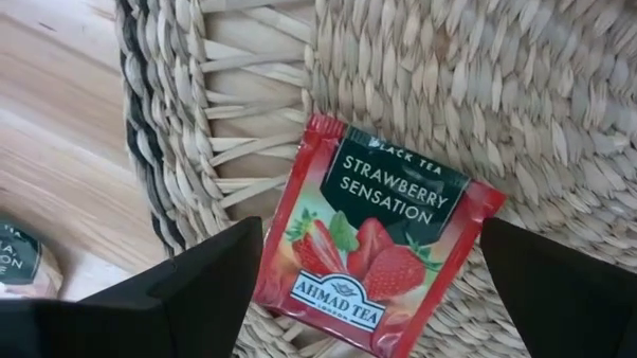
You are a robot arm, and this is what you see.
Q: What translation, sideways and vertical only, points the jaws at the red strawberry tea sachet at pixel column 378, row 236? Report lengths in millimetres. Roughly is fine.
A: The move is 1 mm right and 2 mm down.
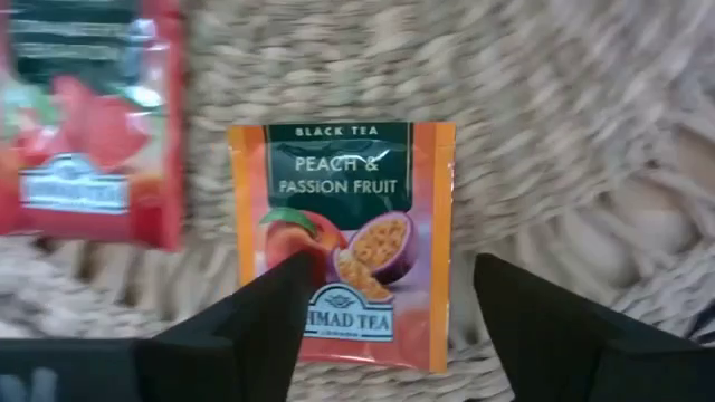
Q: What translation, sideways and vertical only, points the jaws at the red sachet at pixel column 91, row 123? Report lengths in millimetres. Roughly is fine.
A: The move is 93 mm left and 40 mm up.
